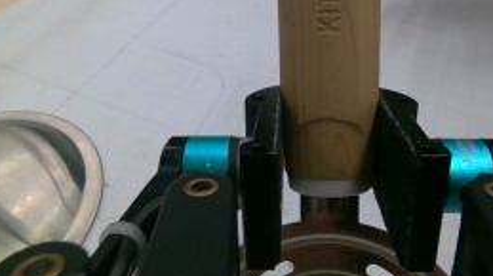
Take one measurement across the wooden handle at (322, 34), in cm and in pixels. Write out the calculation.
Actual size ≈ 2.0 cm
Opposite edges: (281, 35), (378, 34)
Size in pixels = sqrt((378 - 281)^2 + (35 - 34)^2) = 97 px
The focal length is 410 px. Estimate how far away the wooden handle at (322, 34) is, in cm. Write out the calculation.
Depth = focal length * actual size / size in pixels = 410 * 2.0 / 97 = 8.5 cm
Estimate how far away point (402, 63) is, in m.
0.349
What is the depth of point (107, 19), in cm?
36.8
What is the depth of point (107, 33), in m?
0.355
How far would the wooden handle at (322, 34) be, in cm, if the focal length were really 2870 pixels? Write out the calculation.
Depth = focal length * actual size / size in pixels = 2870 * 2.0 / 97 = 59.2 cm
